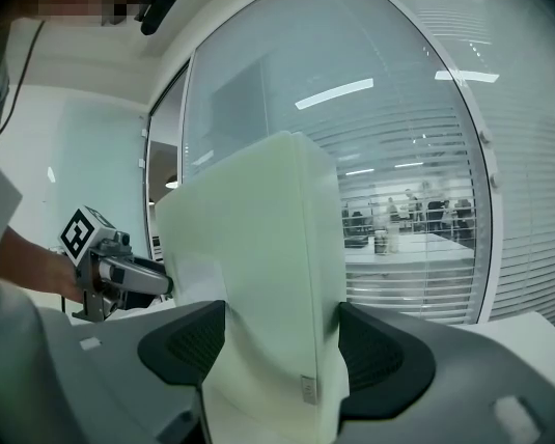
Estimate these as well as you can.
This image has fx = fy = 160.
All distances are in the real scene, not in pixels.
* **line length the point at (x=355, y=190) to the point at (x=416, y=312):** 336 mm
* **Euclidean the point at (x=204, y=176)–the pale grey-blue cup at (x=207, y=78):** not in the image
